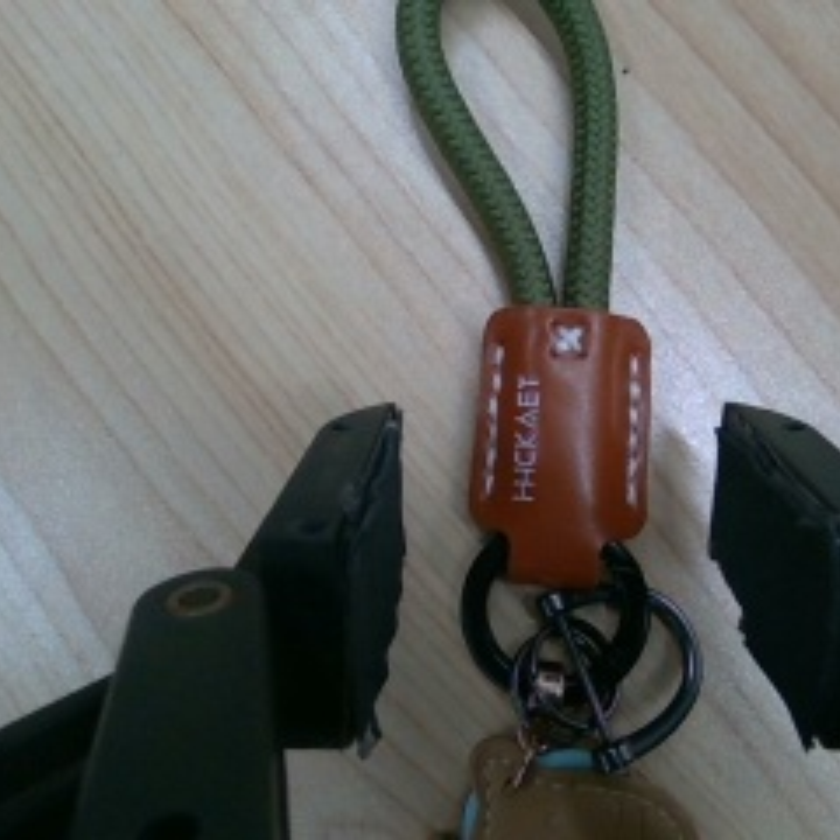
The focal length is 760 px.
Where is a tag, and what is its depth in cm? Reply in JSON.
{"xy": [565, 358], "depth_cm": 10.9}
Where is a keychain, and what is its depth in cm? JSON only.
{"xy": [554, 491], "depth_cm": 10.7}
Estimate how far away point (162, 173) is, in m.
0.12
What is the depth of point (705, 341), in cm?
12.1
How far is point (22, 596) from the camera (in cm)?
11.7
